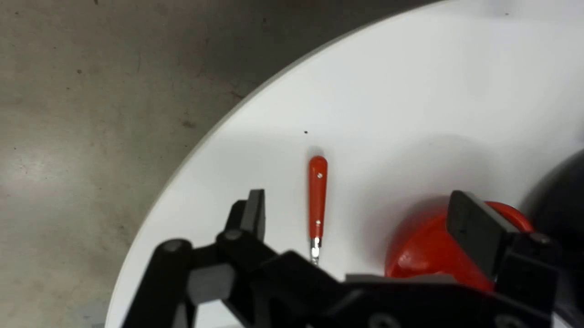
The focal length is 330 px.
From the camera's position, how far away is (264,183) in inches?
12.62

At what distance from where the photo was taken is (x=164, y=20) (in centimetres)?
92.6

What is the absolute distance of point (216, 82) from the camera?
1.001m

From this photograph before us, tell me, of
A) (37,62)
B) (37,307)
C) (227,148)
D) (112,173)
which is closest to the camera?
(227,148)

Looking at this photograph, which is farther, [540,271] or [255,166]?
[255,166]

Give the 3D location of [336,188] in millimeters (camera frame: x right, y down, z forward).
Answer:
(45, 25, 337)

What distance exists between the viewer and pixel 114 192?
1.074 metres

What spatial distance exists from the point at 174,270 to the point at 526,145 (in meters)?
0.394

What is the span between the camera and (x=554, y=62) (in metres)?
0.332

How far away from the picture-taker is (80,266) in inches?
44.95

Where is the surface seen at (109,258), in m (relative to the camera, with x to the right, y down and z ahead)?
(-0.625, 0.325, 1.148)

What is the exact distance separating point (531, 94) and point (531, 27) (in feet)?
0.215

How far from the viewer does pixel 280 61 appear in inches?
39.52

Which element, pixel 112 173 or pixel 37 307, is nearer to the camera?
pixel 112 173

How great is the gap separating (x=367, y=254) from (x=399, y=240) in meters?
0.053

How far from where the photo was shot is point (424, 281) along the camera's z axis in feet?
0.330

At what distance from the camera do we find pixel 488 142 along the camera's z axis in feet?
1.149

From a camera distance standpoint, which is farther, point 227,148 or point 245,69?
point 245,69

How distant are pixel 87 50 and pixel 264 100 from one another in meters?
0.870

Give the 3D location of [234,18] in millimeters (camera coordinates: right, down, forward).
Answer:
(-162, -413, 949)

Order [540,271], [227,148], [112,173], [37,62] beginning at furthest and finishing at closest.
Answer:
1. [112,173]
2. [37,62]
3. [227,148]
4. [540,271]

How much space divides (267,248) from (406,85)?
25.3 cm

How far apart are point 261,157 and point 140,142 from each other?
84.6 centimetres
